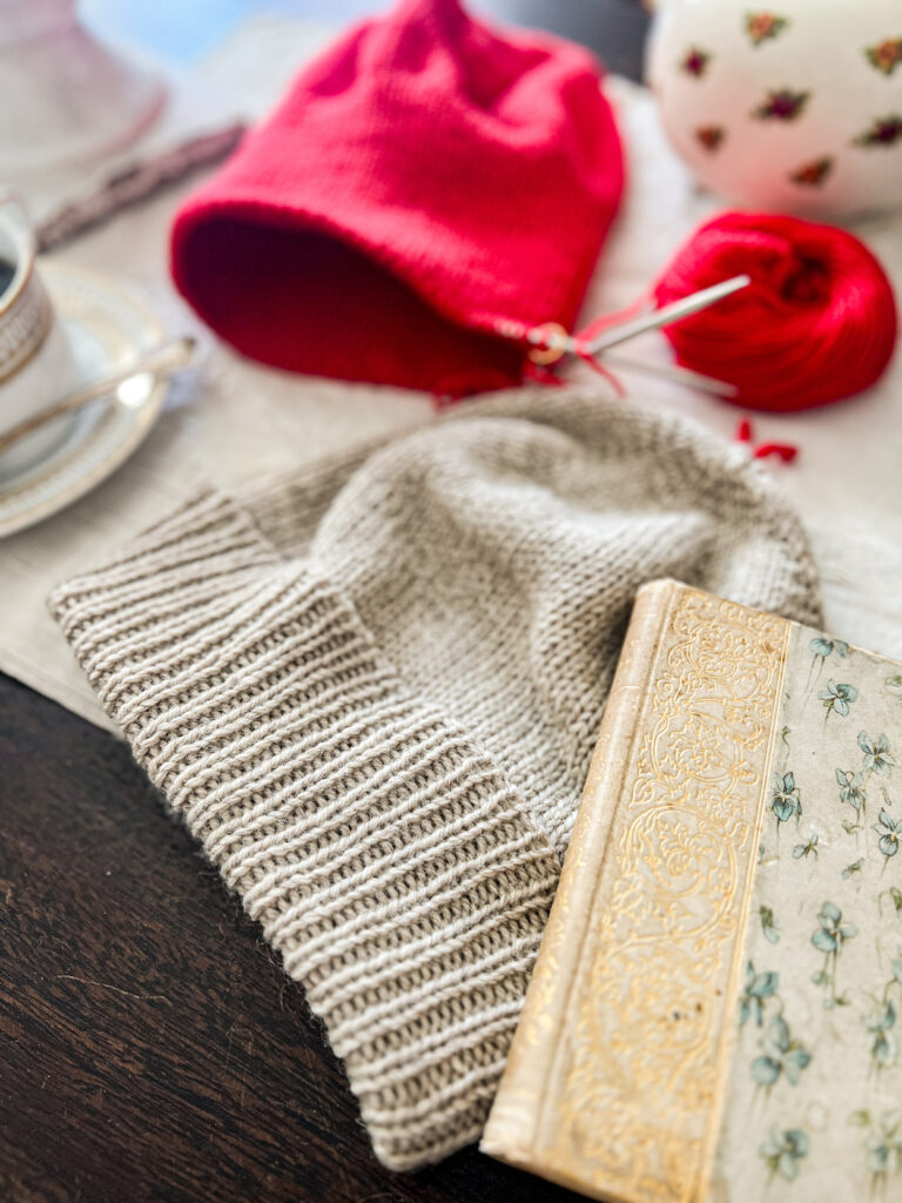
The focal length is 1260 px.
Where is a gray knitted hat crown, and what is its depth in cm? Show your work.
Pixel: (418, 704)
Endpoints: (287, 968), (574, 397)
Apparent size = sqrt((574 - 287)^2 + (968 - 397)^2) = 639 px
Actual size ≈ 19.0 cm
Depth = focal length * actual size / apparent size = 1260 * 19.0 / 639 = 37.5 cm
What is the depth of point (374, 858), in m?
0.34
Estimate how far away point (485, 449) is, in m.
0.42
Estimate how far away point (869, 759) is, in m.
0.34
